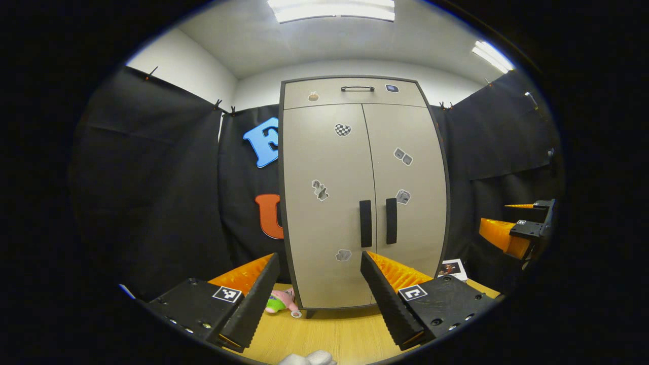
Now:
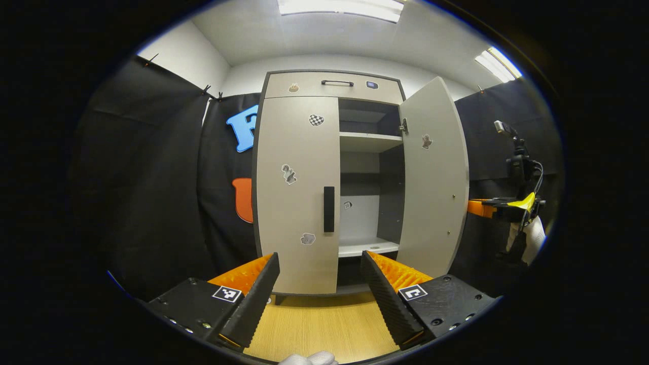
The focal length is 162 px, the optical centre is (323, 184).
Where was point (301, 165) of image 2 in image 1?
[332, 178]
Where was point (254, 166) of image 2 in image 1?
[281, 182]
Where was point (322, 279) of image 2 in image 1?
[355, 292]
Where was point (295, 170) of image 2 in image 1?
[326, 185]
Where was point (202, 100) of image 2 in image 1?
[214, 115]
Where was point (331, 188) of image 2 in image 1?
[367, 202]
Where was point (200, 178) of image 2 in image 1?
[221, 195]
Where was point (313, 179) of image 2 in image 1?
[346, 193]
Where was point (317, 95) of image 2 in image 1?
[339, 103]
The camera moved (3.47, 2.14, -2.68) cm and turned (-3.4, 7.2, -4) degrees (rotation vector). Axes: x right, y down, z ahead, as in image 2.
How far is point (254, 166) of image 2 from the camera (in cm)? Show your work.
Match in image 1: (281, 182)
Lens distortion: small
Corrected for the turn = (281, 182) rotated by (3.4, -7.2, 4) degrees = (259, 168)
Parallax in x = 259 − 254 = 5 px, too small to triangulate
Depth by eye ≈ 42.7 cm
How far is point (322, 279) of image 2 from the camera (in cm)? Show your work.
Match in image 1: (355, 292)
Lens distortion: too large to triangulate
Depth by eye ≈ 47.2 cm
